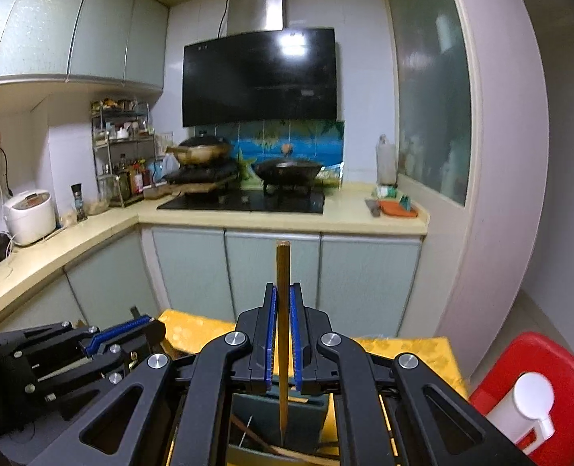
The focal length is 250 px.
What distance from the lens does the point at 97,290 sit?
73.7 cm

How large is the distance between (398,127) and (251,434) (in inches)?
55.59

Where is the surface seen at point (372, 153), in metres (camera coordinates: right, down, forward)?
(0.471, -0.440, 1.261)

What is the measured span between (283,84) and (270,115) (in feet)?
0.59

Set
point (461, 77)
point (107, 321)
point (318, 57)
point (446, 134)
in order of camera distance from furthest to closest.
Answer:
point (318, 57), point (107, 321), point (446, 134), point (461, 77)

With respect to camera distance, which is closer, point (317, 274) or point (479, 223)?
point (479, 223)

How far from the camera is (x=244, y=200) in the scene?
1.09 meters

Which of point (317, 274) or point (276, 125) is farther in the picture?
point (276, 125)

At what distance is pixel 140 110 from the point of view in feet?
3.93

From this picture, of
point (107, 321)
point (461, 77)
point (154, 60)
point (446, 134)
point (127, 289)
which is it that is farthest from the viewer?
point (154, 60)

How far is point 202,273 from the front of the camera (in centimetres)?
102.2

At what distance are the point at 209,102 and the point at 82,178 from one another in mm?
807

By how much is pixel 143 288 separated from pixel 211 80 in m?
1.14

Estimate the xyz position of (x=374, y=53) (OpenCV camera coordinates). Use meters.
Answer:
(0.495, -0.999, 1.044)

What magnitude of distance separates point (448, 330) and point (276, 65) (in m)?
1.35

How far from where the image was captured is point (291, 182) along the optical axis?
3.469ft

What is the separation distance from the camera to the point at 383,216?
0.89 meters

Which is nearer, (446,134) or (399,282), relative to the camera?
(446,134)

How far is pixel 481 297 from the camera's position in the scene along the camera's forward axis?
0.57m

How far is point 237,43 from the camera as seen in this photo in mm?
1012

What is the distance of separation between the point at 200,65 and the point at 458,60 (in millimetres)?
1238

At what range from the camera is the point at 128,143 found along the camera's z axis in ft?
3.87

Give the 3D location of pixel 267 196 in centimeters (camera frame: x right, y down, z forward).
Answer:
(-8.9, -16.6, 113.1)
